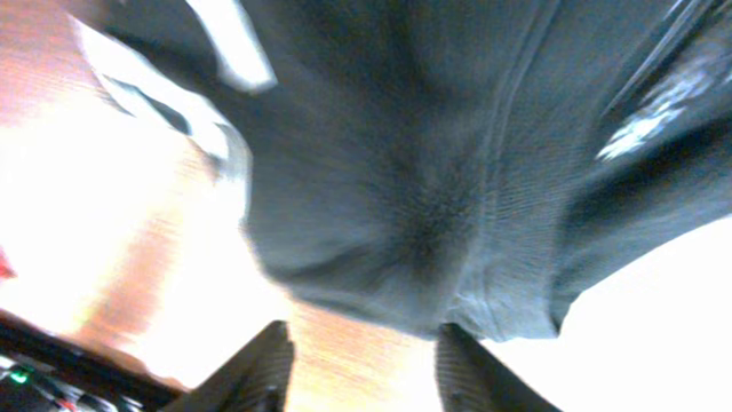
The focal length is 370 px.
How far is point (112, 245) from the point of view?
0.257 meters

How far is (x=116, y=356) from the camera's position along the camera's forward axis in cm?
35.8

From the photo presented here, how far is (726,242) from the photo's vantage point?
0.137 meters

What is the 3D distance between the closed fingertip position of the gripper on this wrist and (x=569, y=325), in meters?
0.133

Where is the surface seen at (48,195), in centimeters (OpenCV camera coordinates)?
(-21.2, -0.7, 24.8)

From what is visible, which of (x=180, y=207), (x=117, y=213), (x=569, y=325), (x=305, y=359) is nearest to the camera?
(x=569, y=325)

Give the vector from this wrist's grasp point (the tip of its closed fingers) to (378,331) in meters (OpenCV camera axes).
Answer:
(0.009, 0.041, 0.128)

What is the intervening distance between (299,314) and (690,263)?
7.80 inches

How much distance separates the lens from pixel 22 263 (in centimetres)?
31.1

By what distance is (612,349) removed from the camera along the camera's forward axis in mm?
179

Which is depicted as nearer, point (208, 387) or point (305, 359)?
point (208, 387)

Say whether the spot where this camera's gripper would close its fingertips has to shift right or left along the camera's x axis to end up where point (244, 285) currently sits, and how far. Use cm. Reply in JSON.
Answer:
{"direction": "left", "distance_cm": 7.6}

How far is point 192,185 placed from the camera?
0.203 meters

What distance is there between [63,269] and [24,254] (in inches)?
1.51

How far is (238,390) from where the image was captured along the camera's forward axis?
2.38 inches

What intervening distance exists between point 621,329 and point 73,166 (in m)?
0.312

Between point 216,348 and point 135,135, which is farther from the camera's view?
point 216,348

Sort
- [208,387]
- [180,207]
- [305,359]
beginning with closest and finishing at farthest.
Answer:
[208,387] < [180,207] < [305,359]

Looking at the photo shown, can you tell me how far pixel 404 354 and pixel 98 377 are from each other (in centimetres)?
33.5

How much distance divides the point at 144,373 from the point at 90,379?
0.203ft

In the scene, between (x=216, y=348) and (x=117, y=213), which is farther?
(x=216, y=348)

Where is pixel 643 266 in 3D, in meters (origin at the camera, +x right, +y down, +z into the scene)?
(0.116, 0.025, 0.152)

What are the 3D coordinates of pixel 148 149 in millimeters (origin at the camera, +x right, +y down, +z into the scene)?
(-115, -30, 198)

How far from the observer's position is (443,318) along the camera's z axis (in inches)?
5.00

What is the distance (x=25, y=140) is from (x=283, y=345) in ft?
0.790

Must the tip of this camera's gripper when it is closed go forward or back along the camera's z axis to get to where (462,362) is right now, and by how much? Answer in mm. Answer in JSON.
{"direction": "back", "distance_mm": 22}

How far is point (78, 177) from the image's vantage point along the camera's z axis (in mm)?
229
